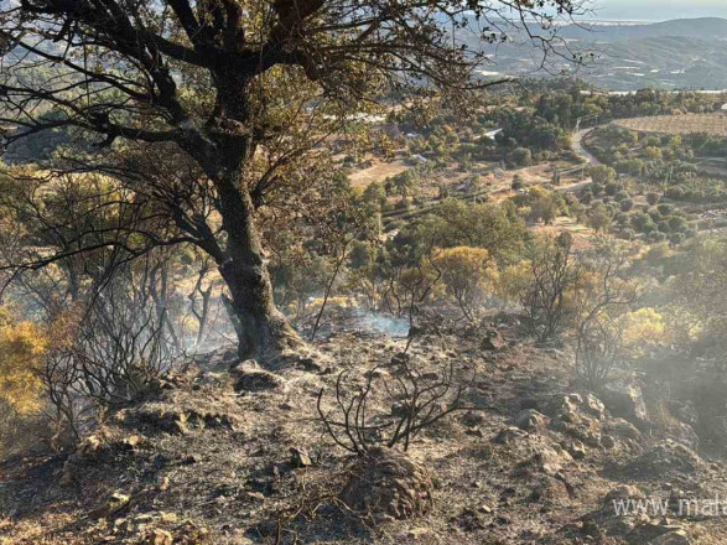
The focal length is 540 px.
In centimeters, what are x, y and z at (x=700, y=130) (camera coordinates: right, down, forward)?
(4778, -2013, 7394)

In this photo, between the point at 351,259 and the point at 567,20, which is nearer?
the point at 567,20

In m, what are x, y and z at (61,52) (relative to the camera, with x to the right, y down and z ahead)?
(-3.02, -2.21, 5.66)

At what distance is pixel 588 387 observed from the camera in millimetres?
8269

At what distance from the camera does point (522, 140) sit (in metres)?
75.7

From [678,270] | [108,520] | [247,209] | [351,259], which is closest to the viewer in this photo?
[108,520]

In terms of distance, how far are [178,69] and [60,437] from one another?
499cm

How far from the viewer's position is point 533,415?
625 cm

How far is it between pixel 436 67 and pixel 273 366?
4145 mm

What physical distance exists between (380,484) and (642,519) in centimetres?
205

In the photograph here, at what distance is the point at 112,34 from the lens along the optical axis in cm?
550

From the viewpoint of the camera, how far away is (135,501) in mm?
4277

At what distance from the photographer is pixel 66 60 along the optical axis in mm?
5394

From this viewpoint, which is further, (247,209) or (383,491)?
(247,209)

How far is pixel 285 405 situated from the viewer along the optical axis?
6054mm

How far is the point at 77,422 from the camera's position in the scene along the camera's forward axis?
303 inches

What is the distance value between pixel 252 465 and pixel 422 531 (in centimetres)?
167

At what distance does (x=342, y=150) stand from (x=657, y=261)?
3213cm

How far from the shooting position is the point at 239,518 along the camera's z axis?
4.03 meters

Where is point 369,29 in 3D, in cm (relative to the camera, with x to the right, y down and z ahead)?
(7, -243, 541)

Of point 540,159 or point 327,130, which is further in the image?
point 540,159

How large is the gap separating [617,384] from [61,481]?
7.94 meters

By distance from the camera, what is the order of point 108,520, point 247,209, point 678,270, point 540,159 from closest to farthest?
point 108,520 → point 247,209 → point 678,270 → point 540,159
